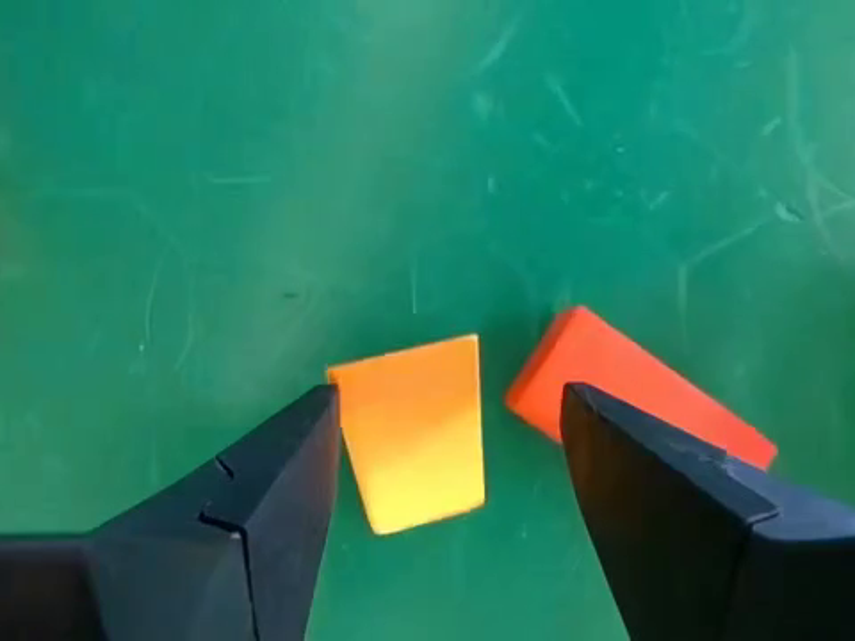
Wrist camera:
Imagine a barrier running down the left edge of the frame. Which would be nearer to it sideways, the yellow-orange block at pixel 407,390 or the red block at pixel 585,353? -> the yellow-orange block
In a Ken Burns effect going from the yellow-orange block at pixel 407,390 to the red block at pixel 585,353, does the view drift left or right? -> right
